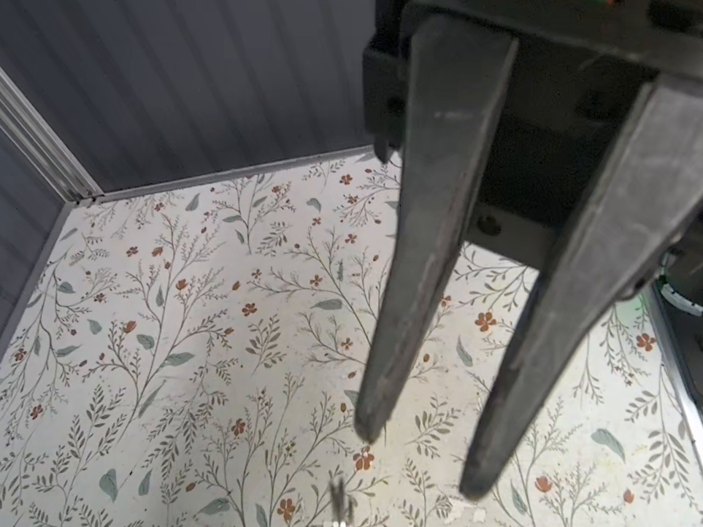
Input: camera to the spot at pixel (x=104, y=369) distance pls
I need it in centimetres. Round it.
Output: The depth of the spot at pixel (x=104, y=369) is 54 cm.
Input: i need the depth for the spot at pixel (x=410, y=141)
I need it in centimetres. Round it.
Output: From where the picture was taken, the spot at pixel (x=410, y=141) is about 10 cm away.
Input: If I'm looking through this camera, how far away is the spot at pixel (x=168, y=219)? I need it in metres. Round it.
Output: The depth of the spot at pixel (x=168, y=219) is 0.66 m.
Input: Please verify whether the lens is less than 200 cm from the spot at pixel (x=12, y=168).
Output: yes
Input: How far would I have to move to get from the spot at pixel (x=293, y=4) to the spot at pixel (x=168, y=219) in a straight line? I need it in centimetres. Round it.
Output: The real-world distance between the spot at pixel (x=293, y=4) and the spot at pixel (x=168, y=219) is approximately 29 cm.
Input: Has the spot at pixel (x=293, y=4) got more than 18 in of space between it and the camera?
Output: yes
